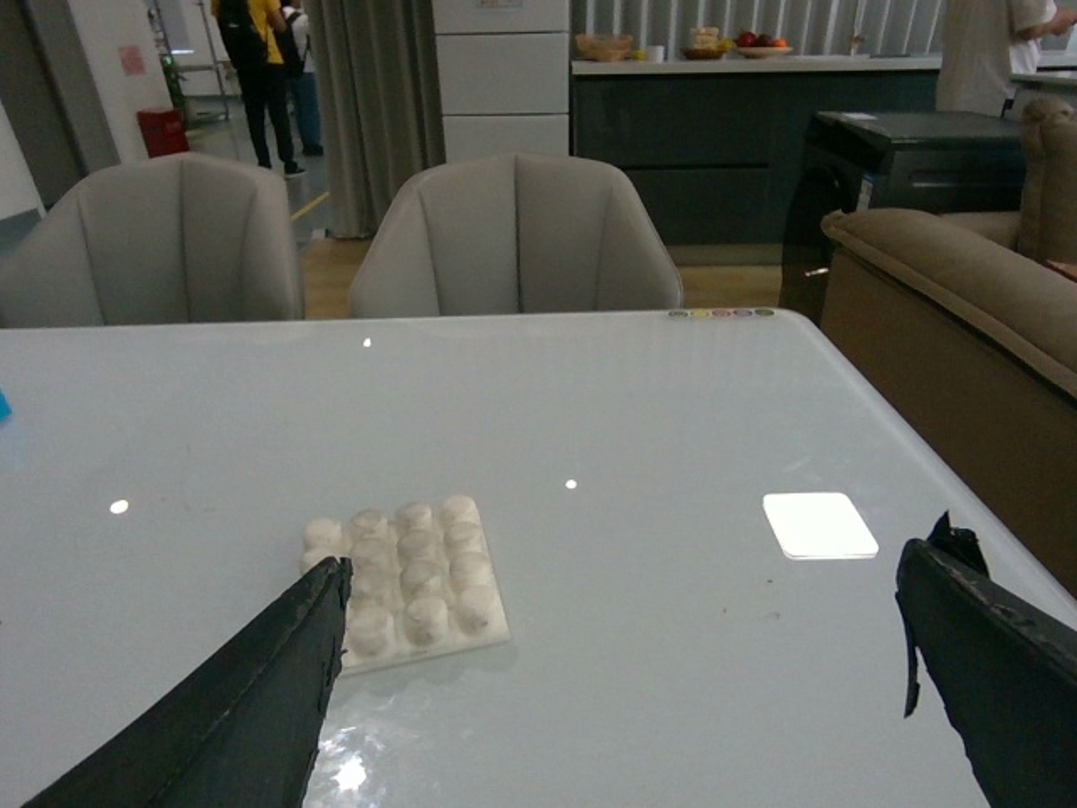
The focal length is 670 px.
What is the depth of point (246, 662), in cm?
7.6
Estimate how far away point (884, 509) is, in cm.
53.2
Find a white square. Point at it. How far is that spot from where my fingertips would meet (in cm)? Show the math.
Where the fingertips would meet: at (591, 562), depth ≈ 10.0 cm
White square: at (817, 526), depth ≈ 51.6 cm
Forward = object depth - fingertip depth = 51.6 - 10.0 = 41.6 cm
Right of the fingertips ≈ 20.7 cm
Down from the fingertips ≈ 6.6 cm
Total distance = sqrt(forward^2 + right^2 + down^2) = sqrt(41.6^2 + 20.7^2 + 6.6^2) = 46.9 cm
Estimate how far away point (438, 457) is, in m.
0.60
